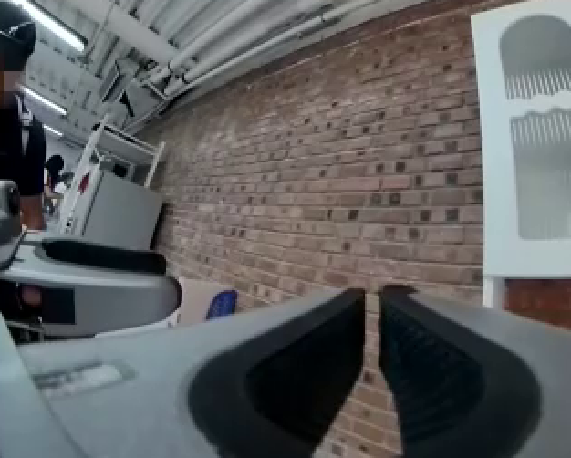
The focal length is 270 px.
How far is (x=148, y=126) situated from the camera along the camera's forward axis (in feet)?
12.639

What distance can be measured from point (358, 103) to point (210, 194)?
3.697ft

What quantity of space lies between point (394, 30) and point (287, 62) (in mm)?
810

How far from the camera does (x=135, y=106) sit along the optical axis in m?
3.323

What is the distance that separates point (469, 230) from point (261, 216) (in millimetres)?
952

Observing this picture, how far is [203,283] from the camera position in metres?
1.286

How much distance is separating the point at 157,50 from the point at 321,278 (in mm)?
2707

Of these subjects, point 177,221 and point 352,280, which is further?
point 177,221

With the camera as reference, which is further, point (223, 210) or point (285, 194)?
point (223, 210)

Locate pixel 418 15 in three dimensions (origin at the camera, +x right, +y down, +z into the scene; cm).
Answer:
(58.2, -99.9, 92.1)

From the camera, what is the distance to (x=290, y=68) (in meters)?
1.562

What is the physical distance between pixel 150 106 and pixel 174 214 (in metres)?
1.884

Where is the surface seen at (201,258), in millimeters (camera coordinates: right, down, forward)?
(-490, 177, 1714)

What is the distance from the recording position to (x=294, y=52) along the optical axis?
1.599 meters

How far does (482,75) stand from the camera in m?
0.419

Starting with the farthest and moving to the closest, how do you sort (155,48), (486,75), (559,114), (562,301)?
(155,48) > (562,301) > (486,75) > (559,114)

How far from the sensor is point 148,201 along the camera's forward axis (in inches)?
85.42

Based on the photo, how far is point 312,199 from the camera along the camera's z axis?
1.164 metres

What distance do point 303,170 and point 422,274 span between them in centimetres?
70.5

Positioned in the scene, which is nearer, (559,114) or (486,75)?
(559,114)

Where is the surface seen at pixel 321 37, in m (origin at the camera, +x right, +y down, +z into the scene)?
(0.163, -1.165, 1.420)

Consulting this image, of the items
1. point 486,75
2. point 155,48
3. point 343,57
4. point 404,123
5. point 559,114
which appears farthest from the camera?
point 155,48

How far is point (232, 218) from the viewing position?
1566 millimetres
